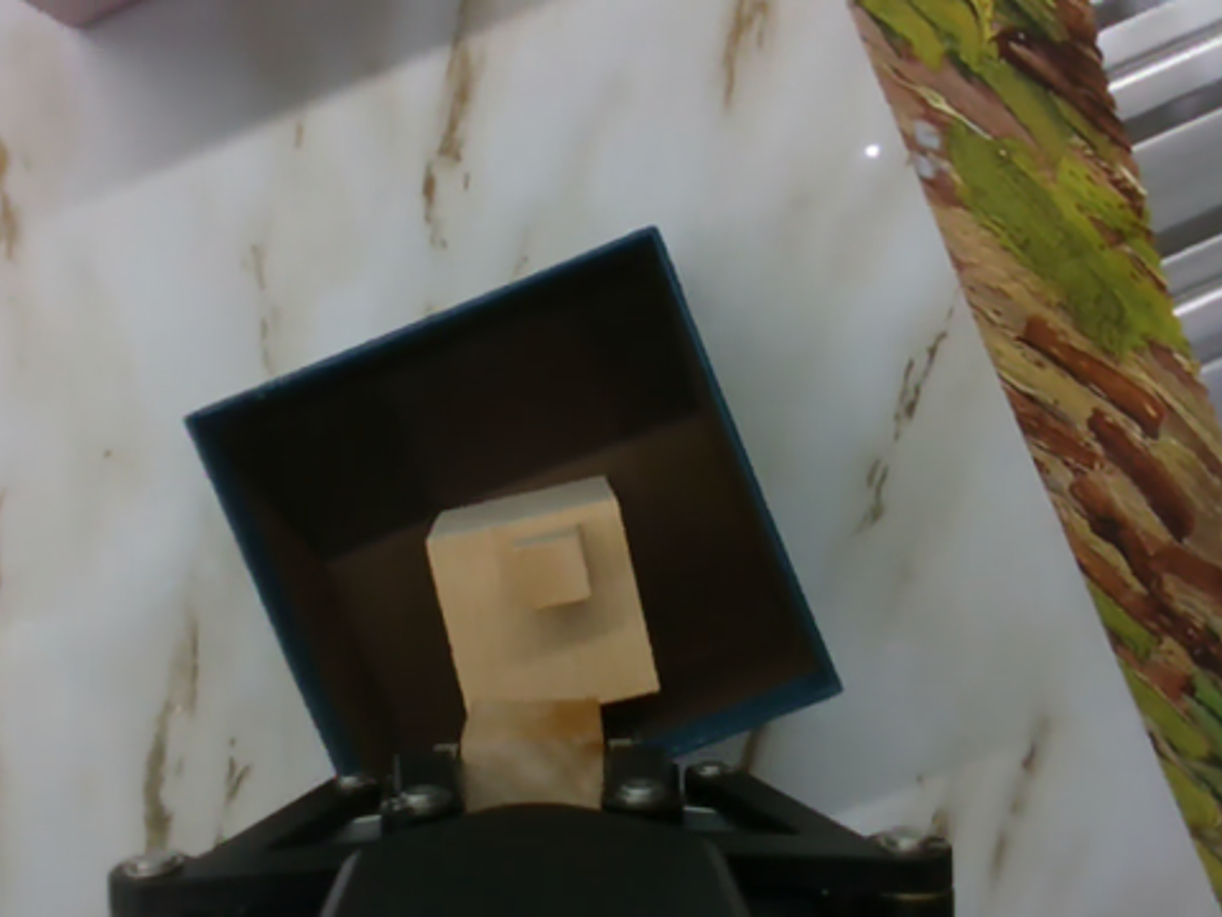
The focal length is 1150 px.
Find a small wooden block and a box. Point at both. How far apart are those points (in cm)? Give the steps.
Small wooden block: at (548, 571), depth ≈ 32.1 cm
Box: at (535, 390), depth ≈ 39.5 cm
Difference across the image ≈ 5.4 cm
Depth difference = 39.5 - 32.1 = 7.4 cm
Distance = sqrt(difference across the image^2 + depth difference^2) = sqrt(5.4^2 + 7.4^2) = 9.2 cm
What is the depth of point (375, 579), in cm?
40.2
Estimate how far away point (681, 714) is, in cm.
37.0
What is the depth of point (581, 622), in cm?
33.7
